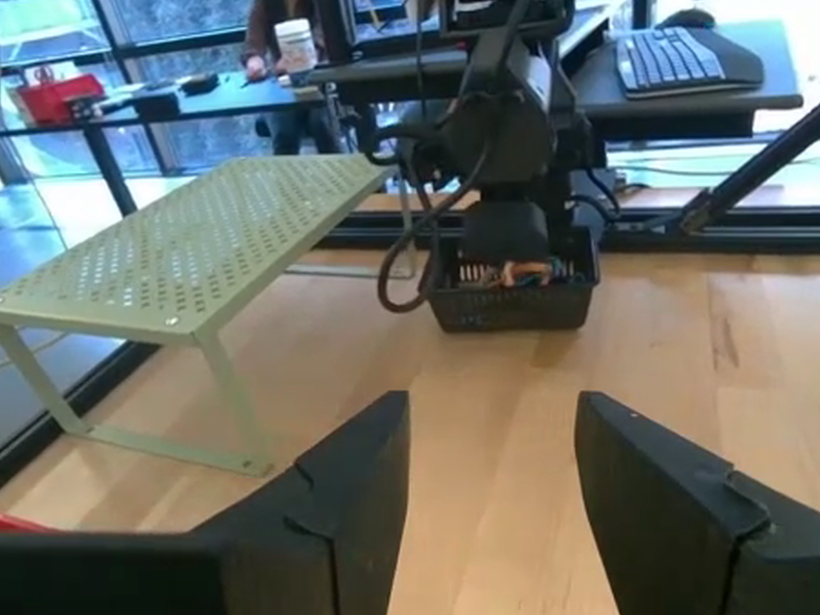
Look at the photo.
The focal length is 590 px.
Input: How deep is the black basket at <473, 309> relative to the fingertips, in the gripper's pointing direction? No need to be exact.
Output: 0.39 m
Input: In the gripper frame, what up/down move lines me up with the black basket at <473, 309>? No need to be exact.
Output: down: 0.12 m
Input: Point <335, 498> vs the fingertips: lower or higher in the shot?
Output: lower
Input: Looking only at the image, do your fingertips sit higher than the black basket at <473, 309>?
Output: no
